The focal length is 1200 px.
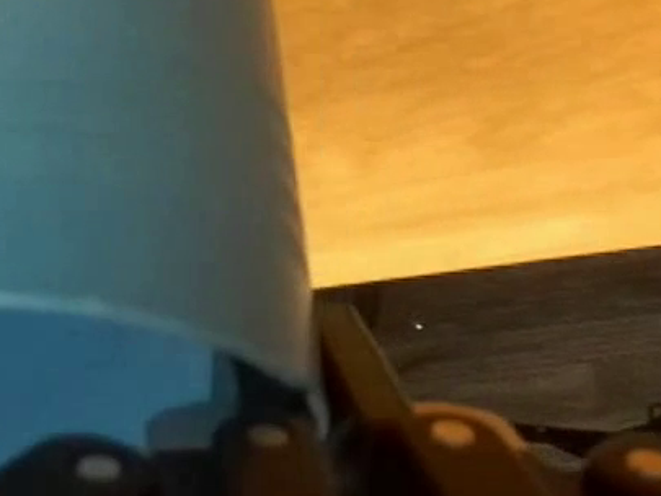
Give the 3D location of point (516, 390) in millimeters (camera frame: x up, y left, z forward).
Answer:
(-167, -210, 1469)

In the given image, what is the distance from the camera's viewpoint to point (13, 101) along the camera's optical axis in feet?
0.453

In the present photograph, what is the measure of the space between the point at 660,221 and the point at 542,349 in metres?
1.054

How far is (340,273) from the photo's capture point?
0.405 meters

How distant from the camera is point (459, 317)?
54.88 inches

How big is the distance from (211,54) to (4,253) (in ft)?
0.155

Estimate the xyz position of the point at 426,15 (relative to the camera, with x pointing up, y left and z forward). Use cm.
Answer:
(6.4, -2.5, 34.3)

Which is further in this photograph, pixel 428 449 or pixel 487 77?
pixel 487 77

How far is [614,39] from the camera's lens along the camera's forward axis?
350mm

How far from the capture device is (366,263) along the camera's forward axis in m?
0.402

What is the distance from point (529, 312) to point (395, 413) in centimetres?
127.2

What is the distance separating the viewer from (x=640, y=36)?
1.145 ft

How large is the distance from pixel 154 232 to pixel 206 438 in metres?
0.025

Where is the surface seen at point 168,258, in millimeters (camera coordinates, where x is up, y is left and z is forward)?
(-1, 18, 131)

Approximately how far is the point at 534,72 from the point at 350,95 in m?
0.051

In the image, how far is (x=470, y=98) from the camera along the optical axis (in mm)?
361

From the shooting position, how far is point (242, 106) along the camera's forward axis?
158 millimetres

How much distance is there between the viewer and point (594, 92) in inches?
14.18
